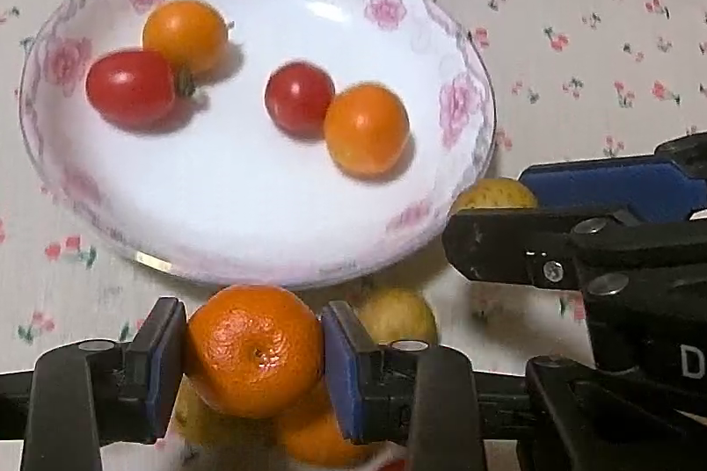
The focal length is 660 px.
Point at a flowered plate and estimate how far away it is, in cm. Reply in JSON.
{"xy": [471, 65], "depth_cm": 26.1}
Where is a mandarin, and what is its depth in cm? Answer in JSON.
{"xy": [253, 351], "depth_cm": 13.9}
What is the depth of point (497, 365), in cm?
21.6
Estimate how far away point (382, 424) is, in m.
0.104
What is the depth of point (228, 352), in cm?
13.9
